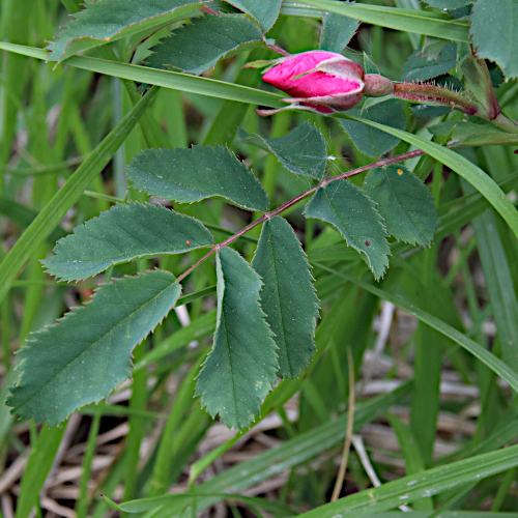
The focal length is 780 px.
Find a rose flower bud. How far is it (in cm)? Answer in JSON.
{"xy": [324, 81], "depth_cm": 13.4}
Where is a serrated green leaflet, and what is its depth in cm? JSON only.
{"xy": [237, 347], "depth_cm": 14.0}
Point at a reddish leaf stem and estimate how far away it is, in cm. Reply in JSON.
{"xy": [296, 201], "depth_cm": 15.4}
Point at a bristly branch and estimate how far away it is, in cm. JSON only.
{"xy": [435, 95], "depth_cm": 14.3}
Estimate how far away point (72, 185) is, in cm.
17.2
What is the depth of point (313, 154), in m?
0.160
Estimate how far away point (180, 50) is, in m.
0.152
